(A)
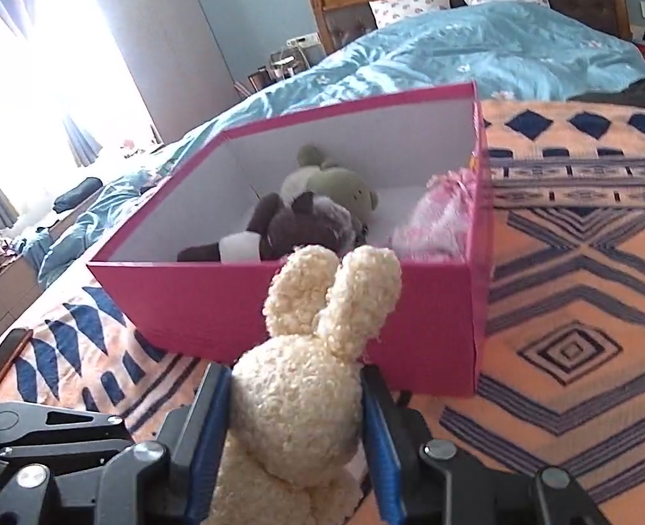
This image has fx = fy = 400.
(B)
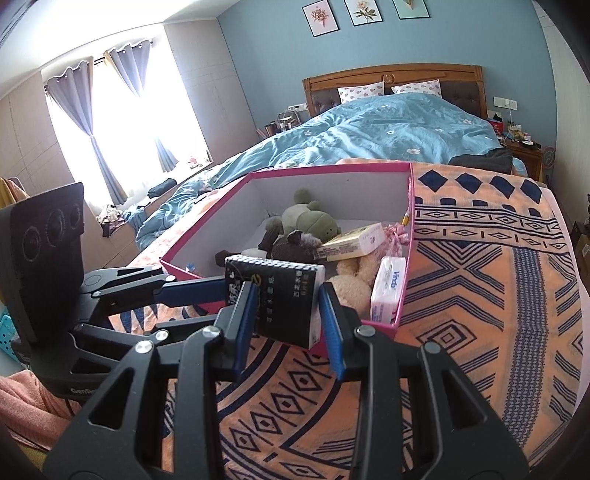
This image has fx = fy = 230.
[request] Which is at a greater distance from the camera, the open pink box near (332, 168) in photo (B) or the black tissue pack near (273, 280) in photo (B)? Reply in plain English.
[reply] Comparing the open pink box near (332, 168) in photo (B) with the black tissue pack near (273, 280) in photo (B), the object at greater depth is the open pink box.
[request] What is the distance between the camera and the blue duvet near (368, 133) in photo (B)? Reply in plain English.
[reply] Relative to the camera, the blue duvet near (368, 133) in photo (B) sits at a depth of 1.106 metres.
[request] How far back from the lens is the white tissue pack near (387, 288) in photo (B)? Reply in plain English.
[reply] The scene depth at the white tissue pack near (387, 288) in photo (B) is 0.175 metres.
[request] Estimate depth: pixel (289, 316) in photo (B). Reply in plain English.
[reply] The scene depth at pixel (289, 316) in photo (B) is 0.118 metres.
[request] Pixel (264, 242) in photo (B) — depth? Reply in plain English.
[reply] From the lens, pixel (264, 242) in photo (B) is about 0.304 metres away.
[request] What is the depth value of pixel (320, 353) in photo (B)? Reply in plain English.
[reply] Along the camera's viewing axis, pixel (320, 353) in photo (B) is 0.210 metres out.
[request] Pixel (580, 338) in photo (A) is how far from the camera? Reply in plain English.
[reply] Judging by eye, pixel (580, 338) in photo (A) is 0.211 metres from the camera.
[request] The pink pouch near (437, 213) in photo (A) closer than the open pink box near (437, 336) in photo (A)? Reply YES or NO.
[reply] NO.
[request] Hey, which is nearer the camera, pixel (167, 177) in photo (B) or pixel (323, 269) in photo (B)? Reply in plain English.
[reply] In the depth comparison of pixel (167, 177) in photo (B) and pixel (323, 269) in photo (B), the closer one is pixel (323, 269) in photo (B).
